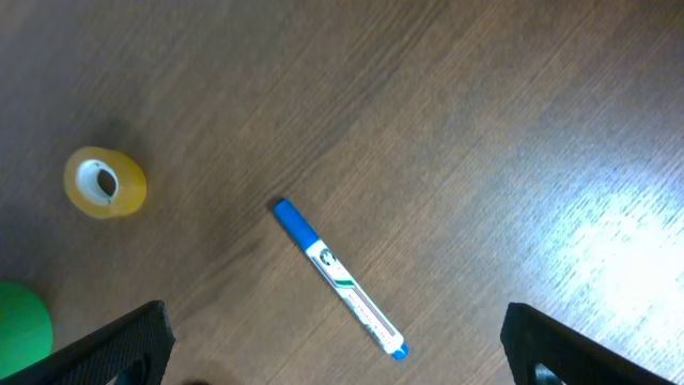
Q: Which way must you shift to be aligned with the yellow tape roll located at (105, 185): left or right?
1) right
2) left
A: 2)
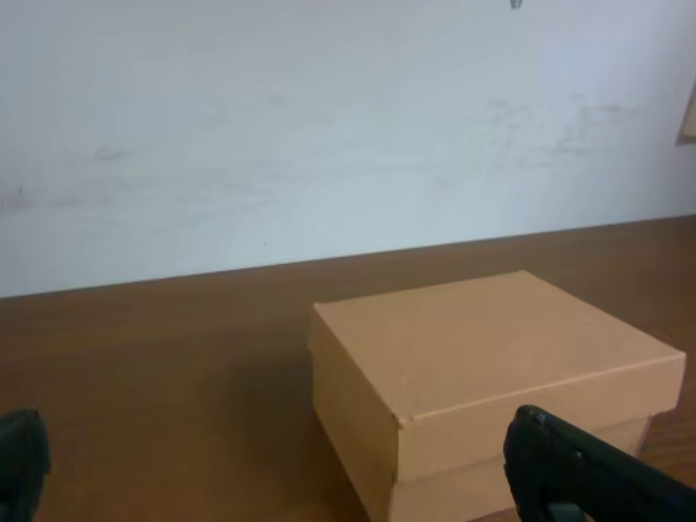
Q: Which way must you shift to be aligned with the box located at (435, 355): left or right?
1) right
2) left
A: 1)
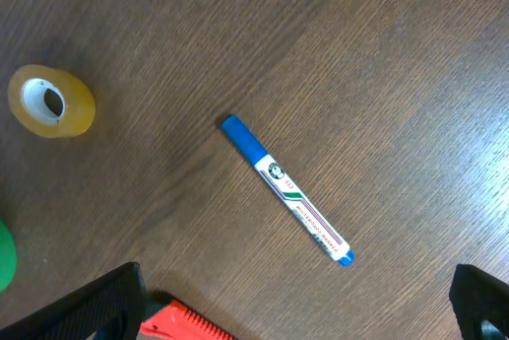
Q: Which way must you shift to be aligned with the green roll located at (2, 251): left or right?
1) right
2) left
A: 2)
